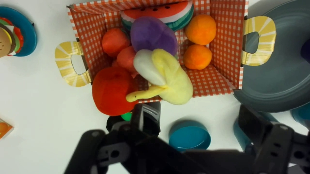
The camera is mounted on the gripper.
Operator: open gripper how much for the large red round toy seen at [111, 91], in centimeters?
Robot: 7.2cm
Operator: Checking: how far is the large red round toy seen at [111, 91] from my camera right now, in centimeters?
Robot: 26.5cm
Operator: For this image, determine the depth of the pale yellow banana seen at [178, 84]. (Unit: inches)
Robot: 10.2in
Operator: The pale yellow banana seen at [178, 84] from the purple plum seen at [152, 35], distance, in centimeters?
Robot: 8.1cm
